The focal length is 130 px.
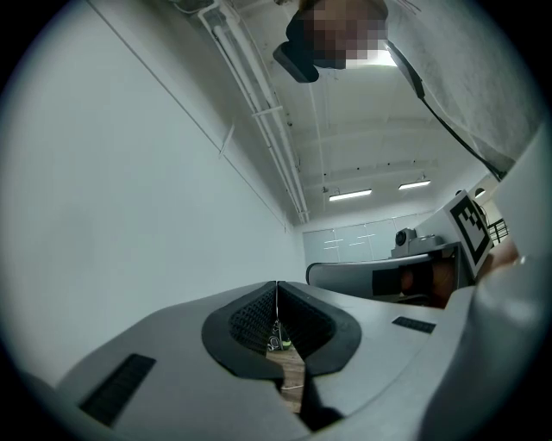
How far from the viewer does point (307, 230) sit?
3.950m

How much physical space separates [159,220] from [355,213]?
4.382 metres

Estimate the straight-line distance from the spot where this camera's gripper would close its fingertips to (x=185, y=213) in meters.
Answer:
0.821

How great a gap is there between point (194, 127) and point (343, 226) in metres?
4.018

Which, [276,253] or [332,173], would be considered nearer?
[276,253]

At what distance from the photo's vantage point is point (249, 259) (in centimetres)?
133.9

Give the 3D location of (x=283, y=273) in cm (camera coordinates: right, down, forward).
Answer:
(16.3, 100.3, 234.9)

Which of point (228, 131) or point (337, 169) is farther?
point (337, 169)

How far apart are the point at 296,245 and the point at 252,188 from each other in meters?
2.696

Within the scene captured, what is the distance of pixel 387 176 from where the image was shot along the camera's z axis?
9.882 ft

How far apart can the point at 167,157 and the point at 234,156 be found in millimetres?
792

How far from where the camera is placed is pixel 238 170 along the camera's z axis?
1361 millimetres

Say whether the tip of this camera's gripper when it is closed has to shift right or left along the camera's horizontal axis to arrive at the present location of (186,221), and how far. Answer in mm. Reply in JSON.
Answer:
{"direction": "left", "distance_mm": 542}

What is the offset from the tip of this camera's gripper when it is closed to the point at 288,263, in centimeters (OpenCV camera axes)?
(29.8, 89.6, 268.3)

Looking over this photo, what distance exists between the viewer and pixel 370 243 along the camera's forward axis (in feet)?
10.541

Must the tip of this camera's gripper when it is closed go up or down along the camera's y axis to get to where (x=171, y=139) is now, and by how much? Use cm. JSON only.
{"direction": "up", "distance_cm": 55.7}

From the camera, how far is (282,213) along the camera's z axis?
2942 millimetres

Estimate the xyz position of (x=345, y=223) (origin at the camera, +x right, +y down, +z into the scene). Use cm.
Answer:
(213.2, 9.8, 365.6)

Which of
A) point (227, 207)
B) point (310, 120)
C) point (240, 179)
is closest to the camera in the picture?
point (227, 207)

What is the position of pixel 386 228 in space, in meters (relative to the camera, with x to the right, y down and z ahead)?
(3.317, 0.249, 3.171)

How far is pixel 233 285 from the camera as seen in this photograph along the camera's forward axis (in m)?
1.007

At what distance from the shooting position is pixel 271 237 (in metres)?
2.047

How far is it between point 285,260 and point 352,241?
216.0 centimetres

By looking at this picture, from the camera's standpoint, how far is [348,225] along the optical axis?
3604 mm

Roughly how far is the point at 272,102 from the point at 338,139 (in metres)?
1.805

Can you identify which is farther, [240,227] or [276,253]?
[276,253]

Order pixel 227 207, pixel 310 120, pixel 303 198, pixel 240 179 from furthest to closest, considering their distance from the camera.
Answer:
1. pixel 303 198
2. pixel 310 120
3. pixel 240 179
4. pixel 227 207
